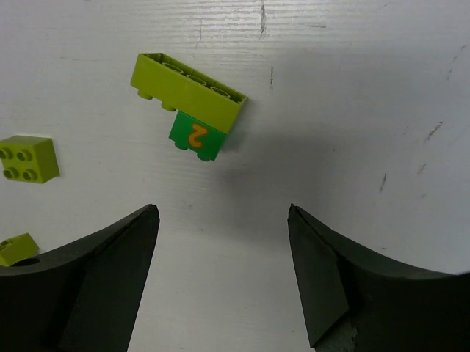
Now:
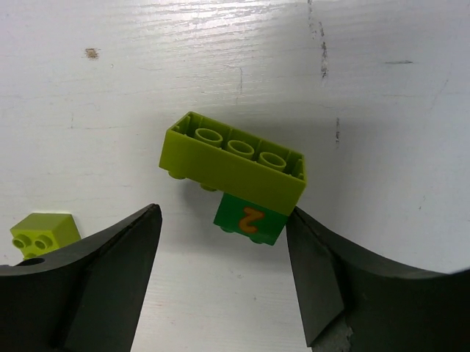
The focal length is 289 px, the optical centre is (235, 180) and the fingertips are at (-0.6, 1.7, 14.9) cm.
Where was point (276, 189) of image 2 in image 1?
[217, 109]
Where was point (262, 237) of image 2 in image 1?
[206, 153]
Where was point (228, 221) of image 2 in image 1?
[179, 137]
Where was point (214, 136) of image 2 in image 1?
[176, 69]
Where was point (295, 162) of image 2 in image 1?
[237, 98]
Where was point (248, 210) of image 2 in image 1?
[196, 126]
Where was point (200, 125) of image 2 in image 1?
[168, 62]
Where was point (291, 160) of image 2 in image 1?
[235, 96]
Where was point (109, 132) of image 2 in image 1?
[92, 64]
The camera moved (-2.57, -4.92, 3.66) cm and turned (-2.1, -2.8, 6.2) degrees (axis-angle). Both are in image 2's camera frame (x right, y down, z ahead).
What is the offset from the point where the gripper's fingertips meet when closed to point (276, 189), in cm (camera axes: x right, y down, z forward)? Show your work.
In image 1: (217, 109)
Lens distortion: small
With the camera's turn undone = (217, 109) rotated by (2.1, 2.8, -6.2) degrees = (223, 99)
Disparity in y = 99 − 189 = -90 px
Pixels from centre = 99 − 180 = -81 px
Depth = (focal length × move down − pixels from centre × move ahead) / disparity = (289 × (-4.92) − (-81) × 3.66) / (-90) = (-1421.88 − (-296.46)) / (-90) = -1125.42 / (-90) = 12.5 cm
Right of the camera = (x − centre x) × depth / focal length = (276 − 235) × 12.5 / 289 = 1.8 cm
Down from the camera = (y − centre y) × depth / focal length = (189 − 180) × 12.5 / 289 = 0.4 cm
Offset = (right, down, depth) − fingertips = (1.8, 0.4, 12.5) − (-0.6, 1.7, 14.9) = (2.4, -1.3, -2.4) cm
If I closed now, would that point be between the fingertips? no
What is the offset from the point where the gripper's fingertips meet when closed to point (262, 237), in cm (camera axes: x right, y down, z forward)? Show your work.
In image 1: (206, 153)
Lens distortion: small
With the camera's turn undone = (206, 153) rotated by (2.1, 2.8, -6.2) degrees = (217, 145)
Disparity in y = 145 − 237 = -92 px
Pixels from centre = 145 − 180 = -35 px
Depth = (focal length × move down − pixels from centre × move ahead) / disparity = (289 × (-4.92) − (-35) × 3.66) / (-92) = (-1421.88 − (-128.1)) / (-92) = -1293.78 / (-92) = 14.1 cm
Right of the camera = (x − centre x) × depth / focal length = (262 − 235) × 14.1 / 289 = 1.3 cm
Down from the camera = (y − centre y) × depth / focal length = (237 − 180) × 14.1 / 289 = 2.8 cm
Offset = (right, down, depth) − fingertips = (1.3, 2.8, 14.1) − (-0.6, 1.7, 14.9) = (1.9, 1.1, -0.8) cm
If I closed now, would that point be between the fingertips? yes
